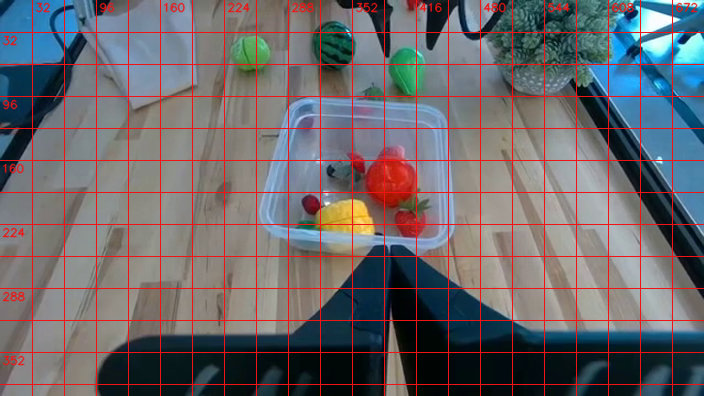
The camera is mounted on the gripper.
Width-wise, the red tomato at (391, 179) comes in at 5.4 centimetres.
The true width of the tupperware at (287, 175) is 17.4 centimetres.
